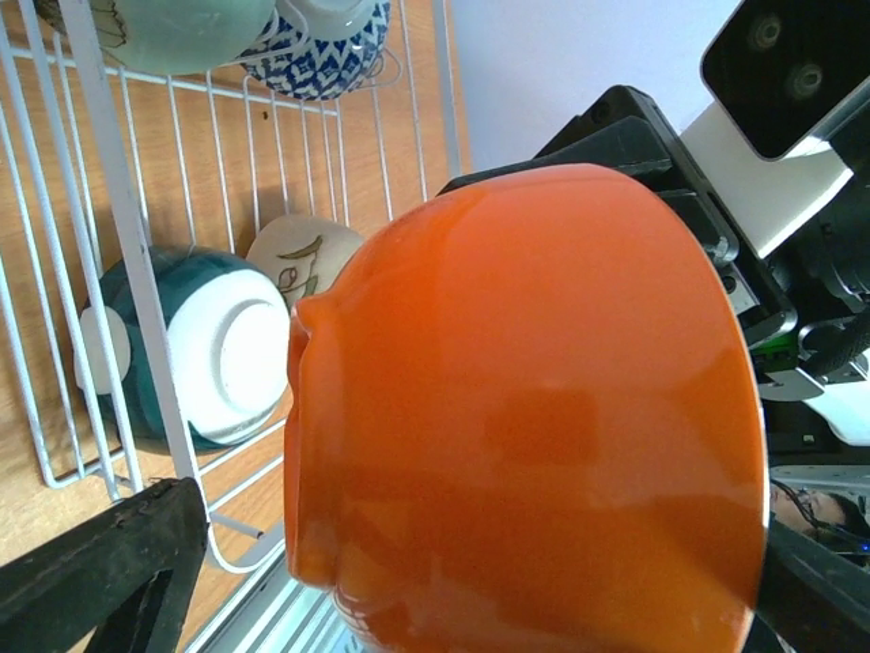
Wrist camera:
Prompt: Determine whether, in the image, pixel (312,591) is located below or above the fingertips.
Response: below

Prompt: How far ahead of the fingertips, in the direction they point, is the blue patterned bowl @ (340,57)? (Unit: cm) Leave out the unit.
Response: 29.2

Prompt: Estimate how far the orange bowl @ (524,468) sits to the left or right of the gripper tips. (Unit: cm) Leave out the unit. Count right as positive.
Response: +1.2

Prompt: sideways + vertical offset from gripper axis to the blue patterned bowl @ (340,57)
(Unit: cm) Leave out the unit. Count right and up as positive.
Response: -6.1, +7.6

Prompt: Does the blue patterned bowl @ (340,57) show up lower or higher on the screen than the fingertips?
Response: higher

